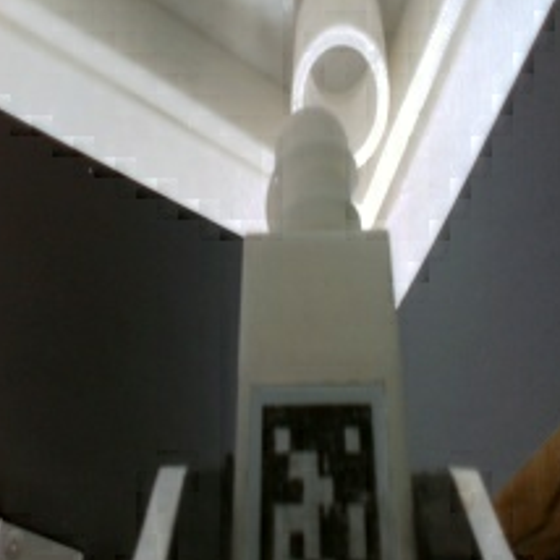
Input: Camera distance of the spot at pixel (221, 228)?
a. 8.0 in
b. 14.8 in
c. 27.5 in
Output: a
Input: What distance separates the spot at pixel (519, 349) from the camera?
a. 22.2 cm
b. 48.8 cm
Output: a
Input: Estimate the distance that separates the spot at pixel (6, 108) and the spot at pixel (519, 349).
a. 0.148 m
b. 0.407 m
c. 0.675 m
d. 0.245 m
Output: d
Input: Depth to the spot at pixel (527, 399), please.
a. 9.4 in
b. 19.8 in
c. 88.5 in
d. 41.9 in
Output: a
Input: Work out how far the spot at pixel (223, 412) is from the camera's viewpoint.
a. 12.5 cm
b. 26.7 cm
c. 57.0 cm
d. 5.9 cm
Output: b
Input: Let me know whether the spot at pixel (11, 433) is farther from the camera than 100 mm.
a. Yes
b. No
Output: a
